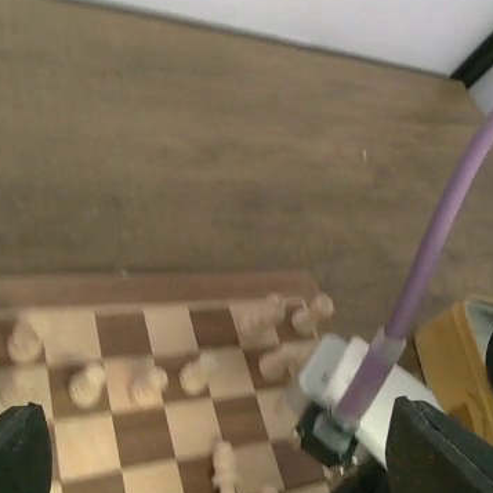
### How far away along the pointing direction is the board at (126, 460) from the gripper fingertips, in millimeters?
Roughly 132 millimeters

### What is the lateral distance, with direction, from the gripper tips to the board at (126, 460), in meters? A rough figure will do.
0.05 meters left

